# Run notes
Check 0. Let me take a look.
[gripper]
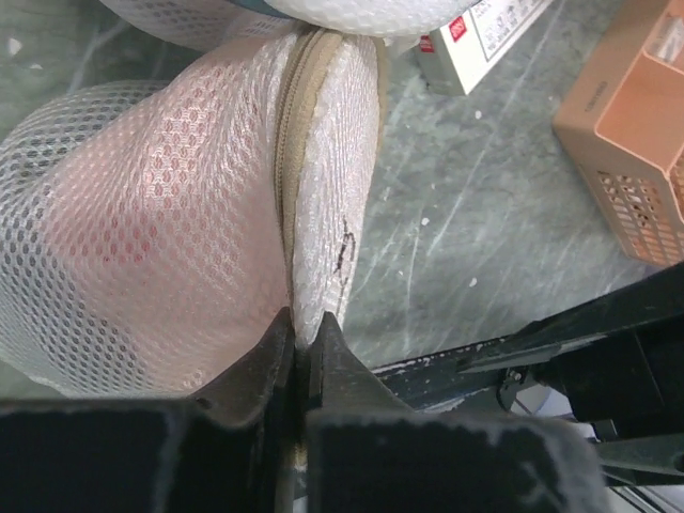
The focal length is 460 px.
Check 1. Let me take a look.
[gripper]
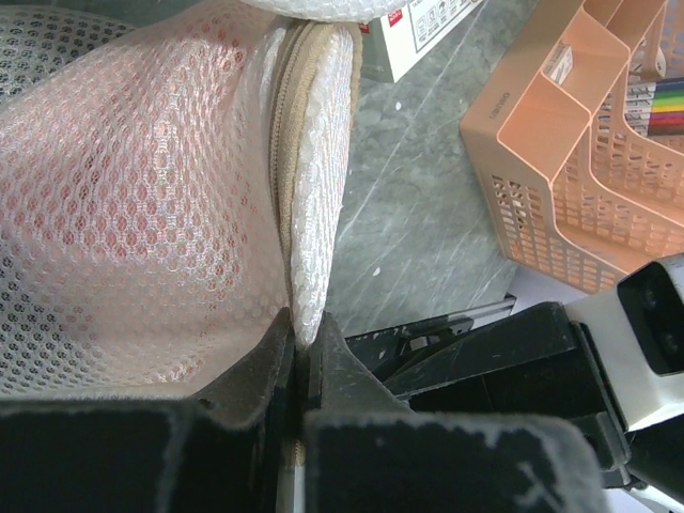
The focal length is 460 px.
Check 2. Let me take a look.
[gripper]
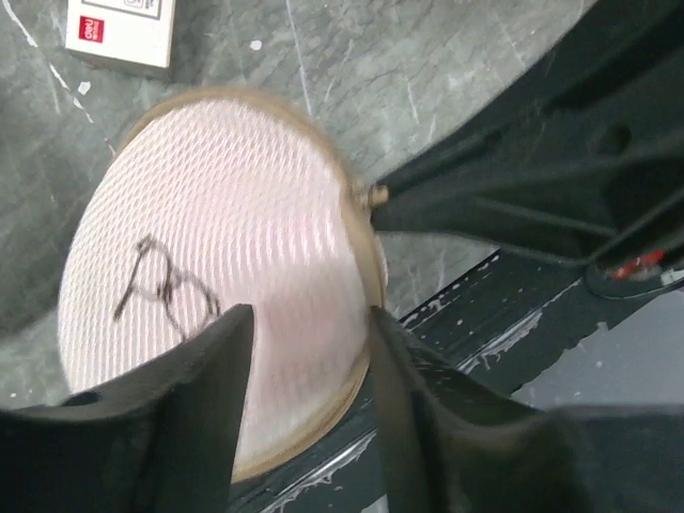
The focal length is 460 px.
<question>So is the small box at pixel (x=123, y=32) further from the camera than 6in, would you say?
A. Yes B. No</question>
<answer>A</answer>
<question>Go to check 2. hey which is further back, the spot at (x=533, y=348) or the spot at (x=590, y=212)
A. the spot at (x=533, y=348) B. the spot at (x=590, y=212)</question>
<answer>A</answer>
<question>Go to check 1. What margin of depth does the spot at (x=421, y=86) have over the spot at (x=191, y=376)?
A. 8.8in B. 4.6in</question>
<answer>A</answer>
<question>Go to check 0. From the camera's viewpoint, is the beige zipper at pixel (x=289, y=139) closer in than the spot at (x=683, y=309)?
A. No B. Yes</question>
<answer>B</answer>
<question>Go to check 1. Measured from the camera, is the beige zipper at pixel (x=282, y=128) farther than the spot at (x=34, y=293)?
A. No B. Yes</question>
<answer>A</answer>
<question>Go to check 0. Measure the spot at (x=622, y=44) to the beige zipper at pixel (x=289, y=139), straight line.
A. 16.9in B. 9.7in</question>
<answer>A</answer>
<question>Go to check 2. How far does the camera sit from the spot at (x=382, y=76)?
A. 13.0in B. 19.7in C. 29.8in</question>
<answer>A</answer>
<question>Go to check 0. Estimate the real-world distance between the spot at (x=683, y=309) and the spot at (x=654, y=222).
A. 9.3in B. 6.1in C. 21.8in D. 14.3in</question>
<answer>D</answer>
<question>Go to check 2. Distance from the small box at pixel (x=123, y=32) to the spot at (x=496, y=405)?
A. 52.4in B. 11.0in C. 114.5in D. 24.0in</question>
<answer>B</answer>
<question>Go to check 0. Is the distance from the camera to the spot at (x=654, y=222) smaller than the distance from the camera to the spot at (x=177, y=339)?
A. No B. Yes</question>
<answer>A</answer>
